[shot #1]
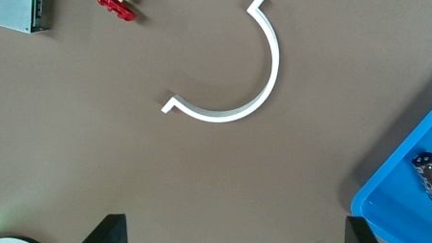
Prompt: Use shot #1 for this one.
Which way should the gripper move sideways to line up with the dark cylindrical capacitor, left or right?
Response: right

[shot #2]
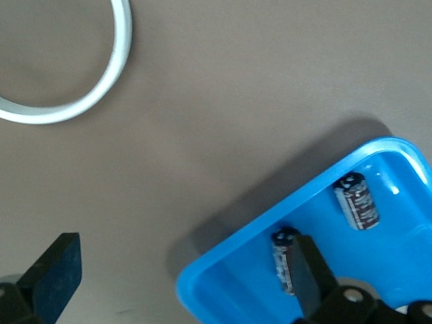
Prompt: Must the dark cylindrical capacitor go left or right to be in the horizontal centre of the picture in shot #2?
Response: left

